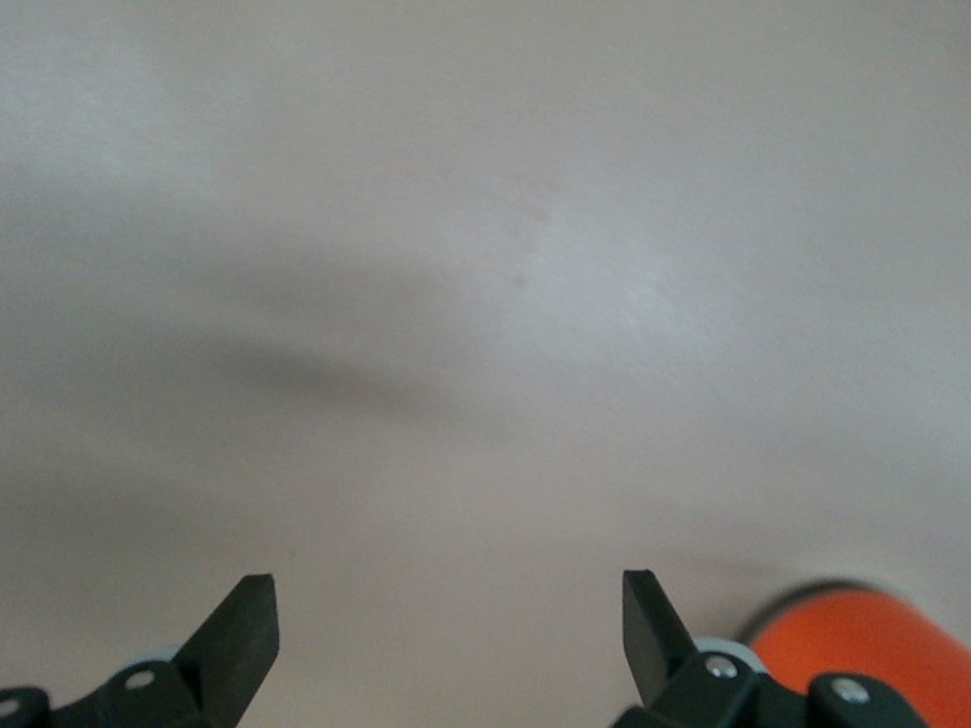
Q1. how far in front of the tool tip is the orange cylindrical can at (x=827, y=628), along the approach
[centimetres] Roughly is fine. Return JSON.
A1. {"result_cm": 23}

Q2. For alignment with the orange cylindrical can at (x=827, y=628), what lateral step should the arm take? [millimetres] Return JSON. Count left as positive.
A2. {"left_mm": -253}

